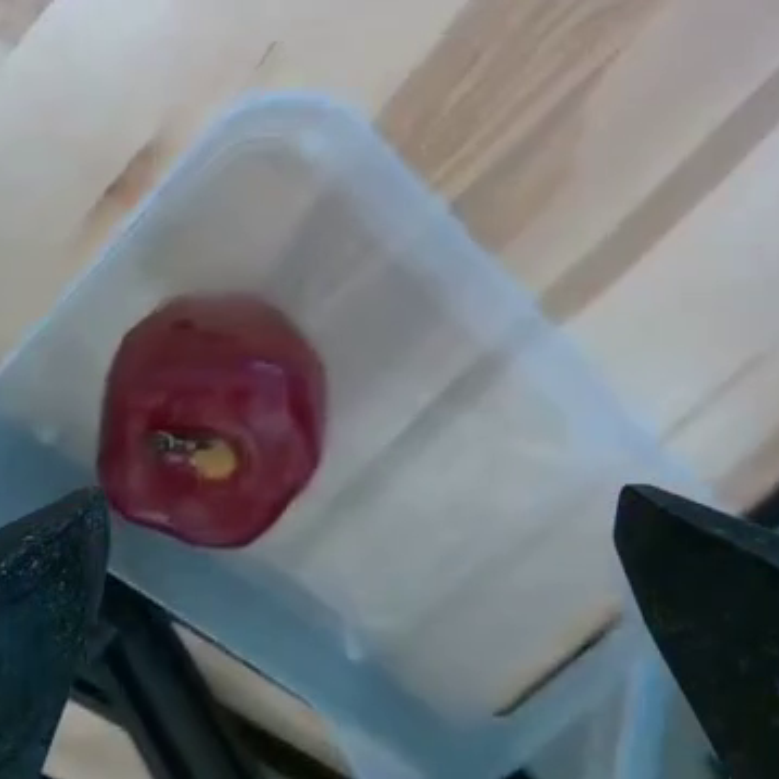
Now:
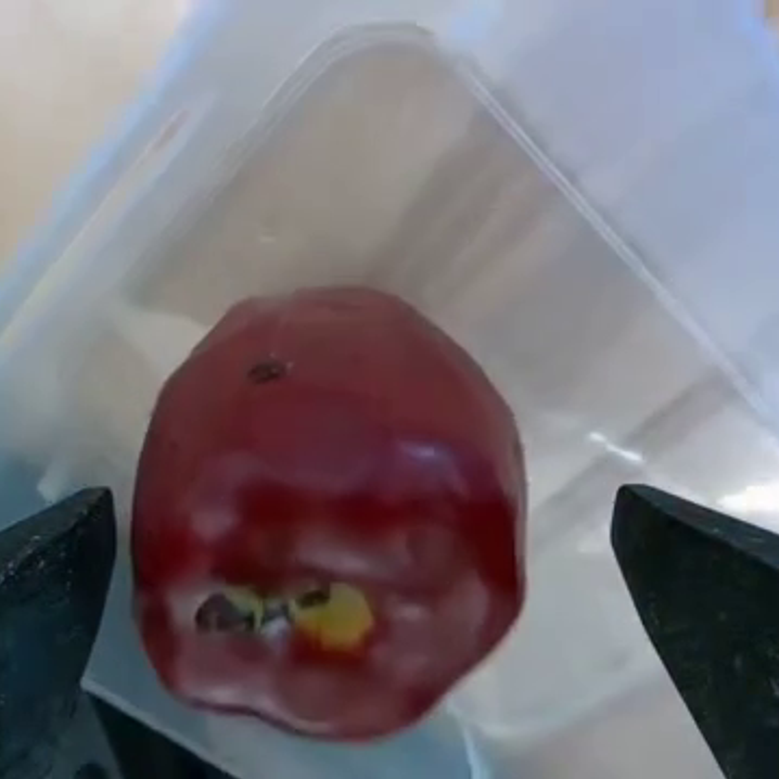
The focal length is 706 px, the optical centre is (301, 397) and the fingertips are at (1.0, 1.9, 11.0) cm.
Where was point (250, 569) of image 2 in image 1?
[170, 424]
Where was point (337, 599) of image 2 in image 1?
[217, 448]
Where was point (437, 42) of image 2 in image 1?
[296, 151]
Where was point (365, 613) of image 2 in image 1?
[232, 459]
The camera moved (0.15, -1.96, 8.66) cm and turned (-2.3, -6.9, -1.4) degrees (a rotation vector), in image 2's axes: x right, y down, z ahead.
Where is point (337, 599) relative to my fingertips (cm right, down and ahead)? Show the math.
Match in image 1: (217, 448)
Lens distortion: small
Corrected for the turn = (217, 448) rotated by (2.3, 6.9, 1.4) degrees = (302, 418)
Shift in y = 418 - 599 = -181 px
Pixels from centre = 418 - 397 = 21 px
Depth = (focal length * move down - pixels from centre * move ahead) / shift = (706 * (-1.96) - 21 * 8.66) / (-181) = (-1383.76 - 181.86) / (-181) = -1565.62 / (-181) = 8.6 cm
Right of the camera = (x - centre x) * depth / focal length = (337 - 301) * 8.6 / 706 = 0.4 cm
Down from the camera = (y - centre y) * depth / focal length = (599 - 397) * 8.6 / 706 = 2.5 cm
From the fingertips = (right, down, depth) - fingertips = (0.4, 2.5, 8.6) - (1.0, 1.9, 11.0) = (-0.6, 0.6, -2.4) cm
Between the fingers? yes
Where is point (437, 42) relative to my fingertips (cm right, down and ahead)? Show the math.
Match in image 1: (296, 151)
Lens distortion: small
Corrected for the turn = (296, 151) rotated by (2.3, 6.9, 1.4) degrees = (388, 118)
Shift in y = 118 - 42 = 76 px
Pixels from centre = 118 - 397 = -279 px
Depth = (focal length * move down - pixels from centre * move ahead) / shift = (706 * (-1.96) - (-279) * 8.66) / 76 = (-1383.76 - (-2416.14)) / 76 = 1032.38 / 76 = 13.6 cm
Right of the camera = (x - centre x) * depth / focal length = (437 - 301) * 13.6 / 706 = 2.6 cm
Down from the camera = (y - centre y) * depth / focal length = (42 - 397) * 13.6 / 706 = -6.8 cm
From the fingertips = (right, down, depth) - fingertips = (2.6, -6.8, 13.6) - (1.0, 1.9, 11.0) = (1.6, -8.7, 2.6) cm
Between the fingers? no
